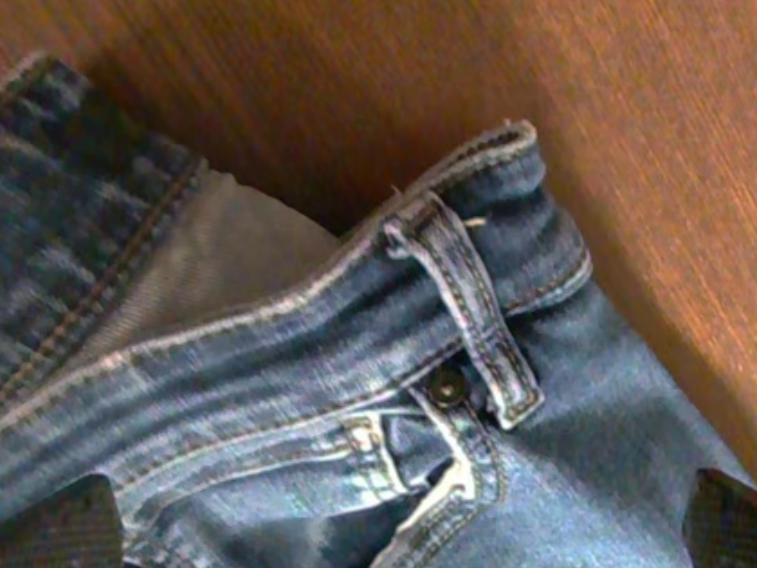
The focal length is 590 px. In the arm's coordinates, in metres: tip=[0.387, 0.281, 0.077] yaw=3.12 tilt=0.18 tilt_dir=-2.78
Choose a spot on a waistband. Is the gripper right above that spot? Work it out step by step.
Waistband: pixel (368, 267)
Where the gripper would land: (373, 379)
Error right in the picture ≈ -0.001 m
Error up in the picture ≈ 0.026 m
Picture right, in the arm's axes = (cos(yaw), sin(yaw)) = (cos(3.12), sin(3.12)) = (-1.000, 0.022)
Picture up, in the arm's axes = (-sin(yaw), cos(yaw)) = (-0.022, -1.000)
Move = error right * picture right + error up * picture up = -0.001 * (-1.000, 0.022) + 0.026 * (-0.022, -1.000) = (0.000, -0.026) m
New position = tip + move = (0.387, 0.281) + (0.000, -0.026) = (0.387, 0.255) m
Distance to move = sqrt(0.000^2 + (-0.026)^2) = 0.026 m
Lined up (within 0.02 m)? 0.026 >= 0.02, so no
